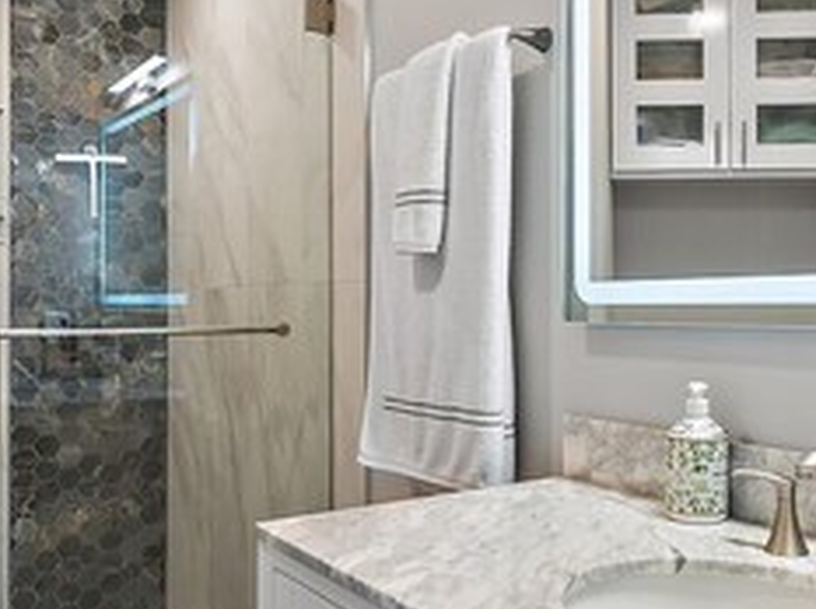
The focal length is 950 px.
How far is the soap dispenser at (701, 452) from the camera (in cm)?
126.6
